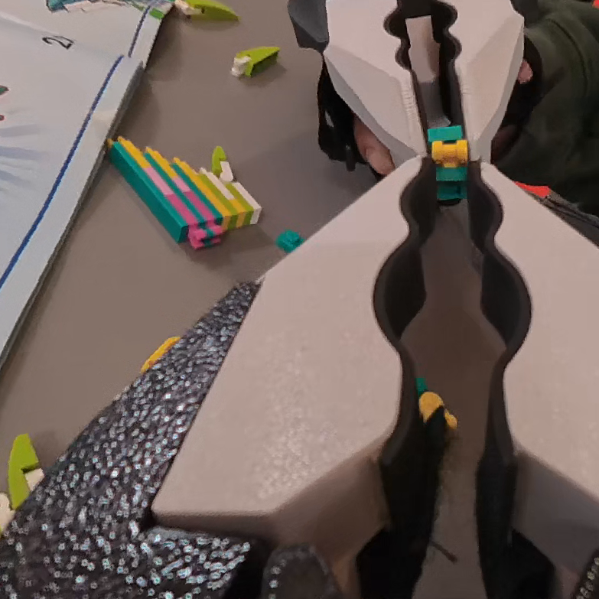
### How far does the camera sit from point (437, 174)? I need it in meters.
Approx. 0.139 meters.

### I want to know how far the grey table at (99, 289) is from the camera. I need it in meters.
Approx. 0.206 meters.

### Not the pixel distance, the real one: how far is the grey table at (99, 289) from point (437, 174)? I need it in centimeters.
Approx. 11.4 centimeters.

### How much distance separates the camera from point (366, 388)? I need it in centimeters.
Approx. 8.0 centimeters.

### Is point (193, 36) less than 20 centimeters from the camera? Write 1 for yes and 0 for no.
0

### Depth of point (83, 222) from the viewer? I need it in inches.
Approx. 8.8 inches.

